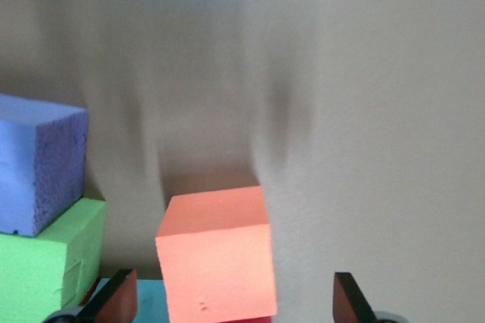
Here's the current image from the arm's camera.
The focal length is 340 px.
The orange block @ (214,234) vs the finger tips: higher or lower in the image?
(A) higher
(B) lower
(A)
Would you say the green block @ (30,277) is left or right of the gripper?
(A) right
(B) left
(B)
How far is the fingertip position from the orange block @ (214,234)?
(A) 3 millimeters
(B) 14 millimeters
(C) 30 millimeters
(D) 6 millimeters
(C)
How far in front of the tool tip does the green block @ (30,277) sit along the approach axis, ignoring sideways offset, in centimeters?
0.6 centimeters
